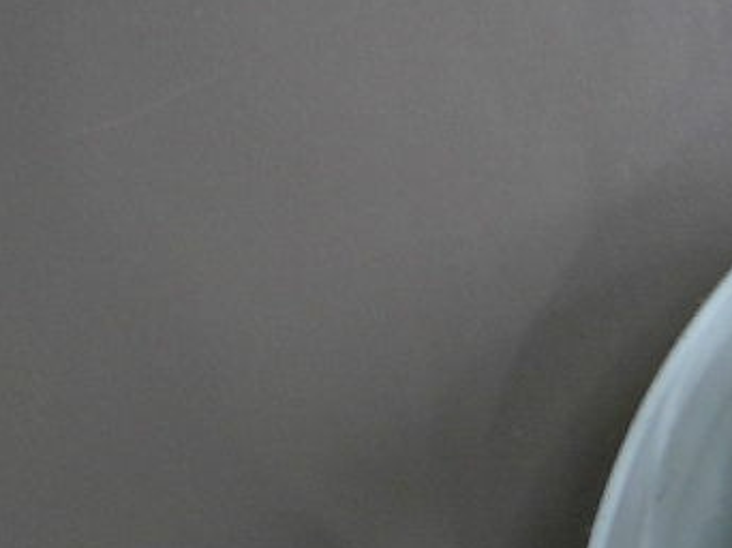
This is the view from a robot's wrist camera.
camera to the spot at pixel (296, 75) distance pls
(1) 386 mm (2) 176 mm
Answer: (2) 176 mm
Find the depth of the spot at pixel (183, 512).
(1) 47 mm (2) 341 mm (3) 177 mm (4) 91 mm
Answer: (3) 177 mm
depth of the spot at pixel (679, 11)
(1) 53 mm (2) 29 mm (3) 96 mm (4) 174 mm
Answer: (4) 174 mm
